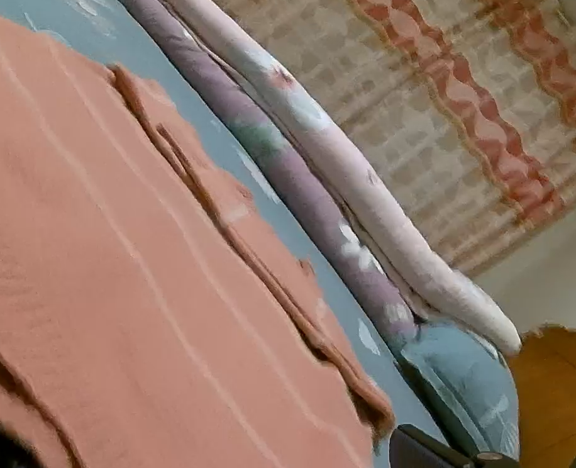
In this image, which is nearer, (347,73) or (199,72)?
(199,72)

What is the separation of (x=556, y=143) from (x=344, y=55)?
1.36 metres

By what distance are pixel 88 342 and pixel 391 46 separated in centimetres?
274.0

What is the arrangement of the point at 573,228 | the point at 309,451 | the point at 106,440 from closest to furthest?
the point at 106,440
the point at 309,451
the point at 573,228

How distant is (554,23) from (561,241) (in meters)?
1.39

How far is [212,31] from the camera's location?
1.14 m

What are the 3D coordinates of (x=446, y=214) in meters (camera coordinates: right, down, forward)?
(0.913, -0.136, 2.590)

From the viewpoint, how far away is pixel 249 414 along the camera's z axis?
226mm

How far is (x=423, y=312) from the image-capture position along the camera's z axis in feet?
3.60

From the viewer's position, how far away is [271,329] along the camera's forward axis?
34.6cm

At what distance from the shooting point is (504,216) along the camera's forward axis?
253.7cm

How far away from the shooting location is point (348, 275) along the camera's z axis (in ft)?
3.49

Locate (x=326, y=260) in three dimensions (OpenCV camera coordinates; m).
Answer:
(0.086, 0.058, 1.040)

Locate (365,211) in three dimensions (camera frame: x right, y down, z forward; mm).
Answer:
(183, -57, 1095)

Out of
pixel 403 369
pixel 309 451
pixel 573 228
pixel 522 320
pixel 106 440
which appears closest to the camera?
pixel 106 440

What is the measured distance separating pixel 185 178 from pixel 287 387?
0.23 metres

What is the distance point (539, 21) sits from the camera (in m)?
2.42

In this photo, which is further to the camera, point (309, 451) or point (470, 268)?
point (470, 268)

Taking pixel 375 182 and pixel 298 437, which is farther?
pixel 375 182

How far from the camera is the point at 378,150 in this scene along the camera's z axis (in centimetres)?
261.2

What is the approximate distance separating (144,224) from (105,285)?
0.08 m

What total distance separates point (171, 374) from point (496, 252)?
2684 mm

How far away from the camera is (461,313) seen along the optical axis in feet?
3.53
